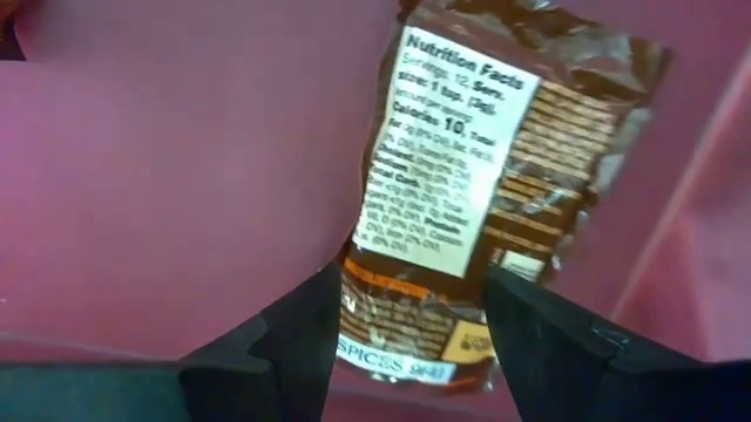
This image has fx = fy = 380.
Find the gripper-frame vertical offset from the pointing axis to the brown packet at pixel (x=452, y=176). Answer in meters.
up by 0.028 m

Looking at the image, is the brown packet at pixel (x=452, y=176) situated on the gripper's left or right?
right

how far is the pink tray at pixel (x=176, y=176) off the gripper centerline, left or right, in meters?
left by 0.075 m

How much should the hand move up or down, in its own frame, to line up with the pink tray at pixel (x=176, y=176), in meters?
up by 0.026 m

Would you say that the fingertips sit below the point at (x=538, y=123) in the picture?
yes

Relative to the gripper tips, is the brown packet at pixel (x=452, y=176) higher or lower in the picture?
higher

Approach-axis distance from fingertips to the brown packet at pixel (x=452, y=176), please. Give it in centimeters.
1.0 cm

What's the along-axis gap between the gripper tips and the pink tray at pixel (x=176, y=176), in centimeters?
2.1 cm

